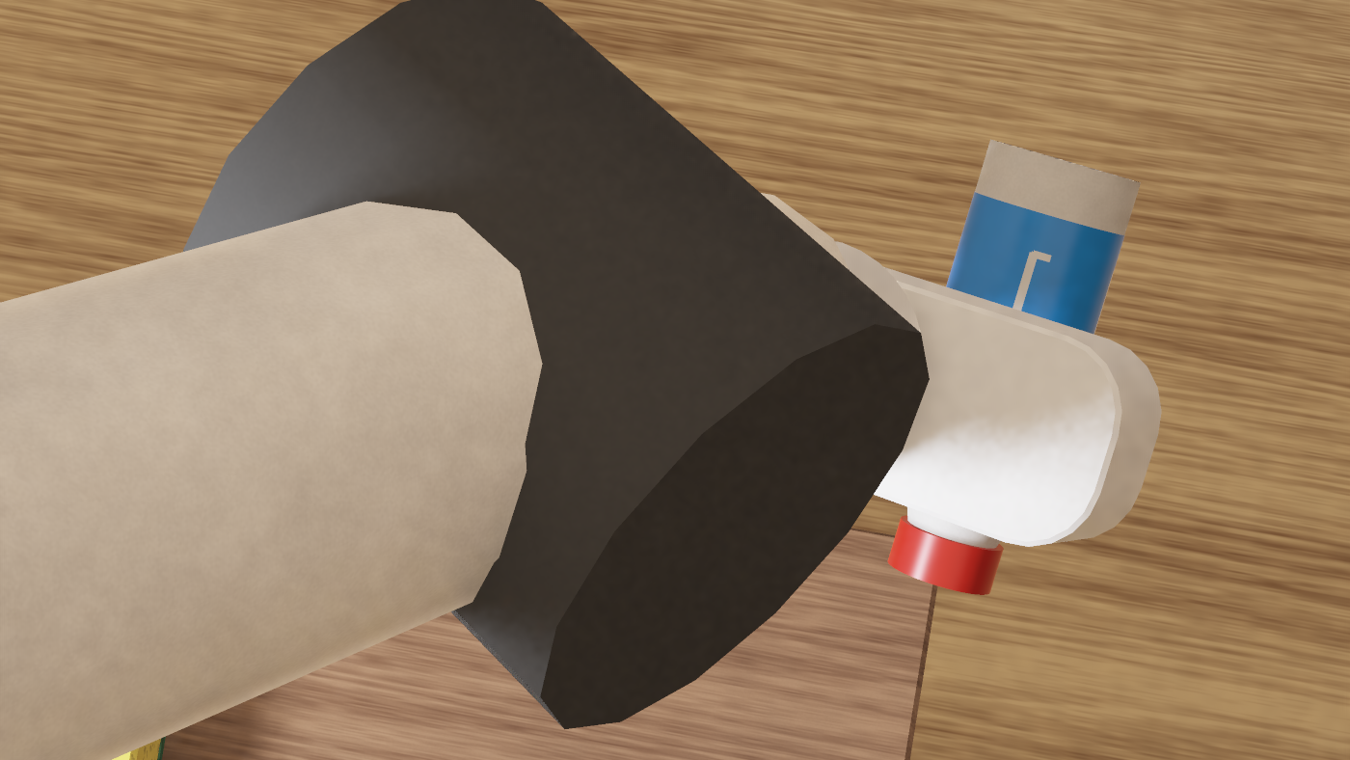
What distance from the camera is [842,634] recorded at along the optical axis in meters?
0.949

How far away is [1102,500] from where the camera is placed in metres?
0.578

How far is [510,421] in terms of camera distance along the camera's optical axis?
1.435ft

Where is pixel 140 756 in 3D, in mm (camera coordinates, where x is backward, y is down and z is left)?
(-883, 129, 183)

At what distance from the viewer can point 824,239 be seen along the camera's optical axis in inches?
21.27

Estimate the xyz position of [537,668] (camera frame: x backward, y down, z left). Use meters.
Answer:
(-0.453, 0.051, 0.024)

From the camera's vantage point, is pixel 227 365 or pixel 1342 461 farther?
pixel 1342 461

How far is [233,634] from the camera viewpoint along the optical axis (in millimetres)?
402

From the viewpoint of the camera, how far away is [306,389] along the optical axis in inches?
16.15

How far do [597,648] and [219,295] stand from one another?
9.7cm

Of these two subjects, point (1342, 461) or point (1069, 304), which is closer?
point (1069, 304)

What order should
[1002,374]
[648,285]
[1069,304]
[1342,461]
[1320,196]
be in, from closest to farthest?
[648,285]
[1002,374]
[1069,304]
[1342,461]
[1320,196]

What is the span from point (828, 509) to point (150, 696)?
0.155 m

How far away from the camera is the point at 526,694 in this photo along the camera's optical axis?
3.067 feet

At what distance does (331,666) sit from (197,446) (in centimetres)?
55.7

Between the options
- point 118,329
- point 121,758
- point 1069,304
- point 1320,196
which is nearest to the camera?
point 118,329

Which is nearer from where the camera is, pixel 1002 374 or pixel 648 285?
pixel 648 285

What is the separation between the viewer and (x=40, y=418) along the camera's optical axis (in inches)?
14.95

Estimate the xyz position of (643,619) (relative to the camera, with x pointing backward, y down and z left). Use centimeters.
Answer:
(-46.8, 4.3, 0.6)

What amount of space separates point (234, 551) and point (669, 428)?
78 millimetres

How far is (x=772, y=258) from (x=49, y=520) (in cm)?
14.3

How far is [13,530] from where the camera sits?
36.9 centimetres

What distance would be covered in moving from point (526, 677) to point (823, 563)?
1.687 feet
